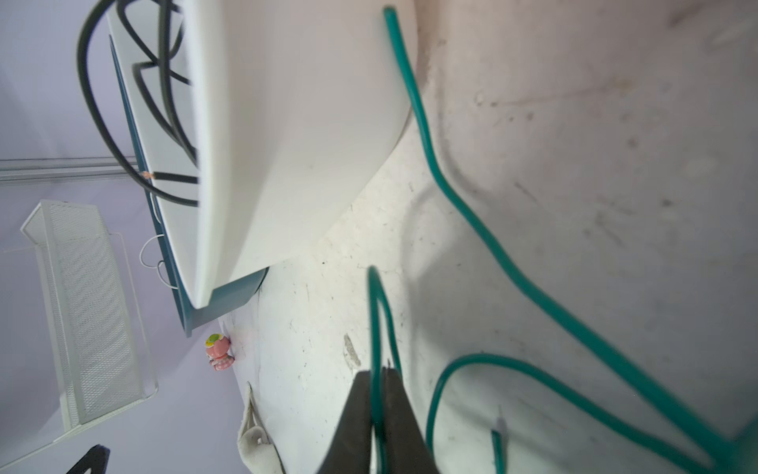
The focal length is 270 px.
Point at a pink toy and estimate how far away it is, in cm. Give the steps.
Position in the image: (217, 344)
Edge pixels: (215, 334), (223, 369)
Apparent size = √((223 - 215)² + (369 - 334)²) = 36 px
Real size ≈ 6.2 cm
Distance = focal length × real size / apparent size = 270 × 6.2 / 36 = 46.5 cm
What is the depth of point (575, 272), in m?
0.064
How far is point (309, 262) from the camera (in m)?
0.172
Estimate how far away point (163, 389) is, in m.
0.512
